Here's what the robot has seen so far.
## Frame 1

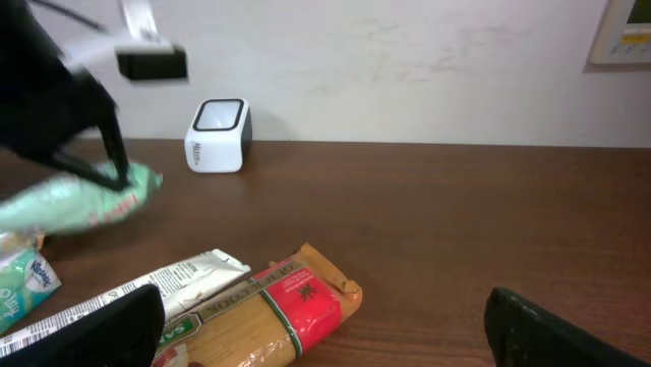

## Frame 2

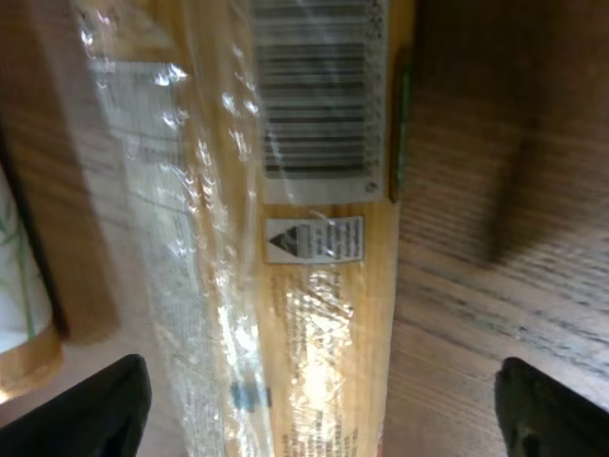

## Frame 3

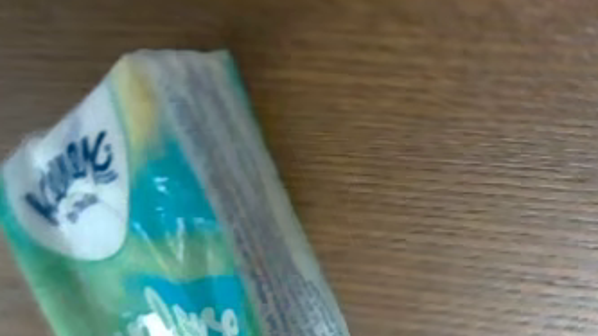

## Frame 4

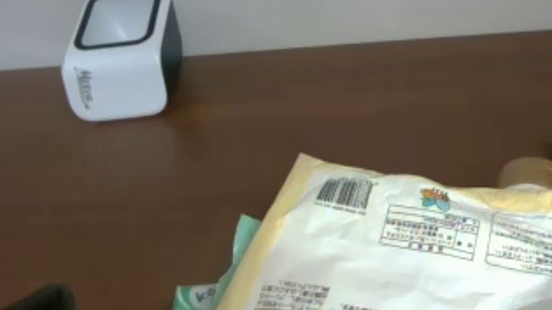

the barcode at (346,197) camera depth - 26.7 cm.
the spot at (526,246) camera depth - 22.9 cm.
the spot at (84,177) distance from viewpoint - 47.6 cm.
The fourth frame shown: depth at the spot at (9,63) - 70.1 cm.
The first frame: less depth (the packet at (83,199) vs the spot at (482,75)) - The packet at (83,199).
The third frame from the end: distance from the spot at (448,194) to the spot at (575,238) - 3.2 cm.
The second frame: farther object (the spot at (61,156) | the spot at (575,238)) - The spot at (61,156).
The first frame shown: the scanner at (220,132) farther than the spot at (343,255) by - 15.9 cm.
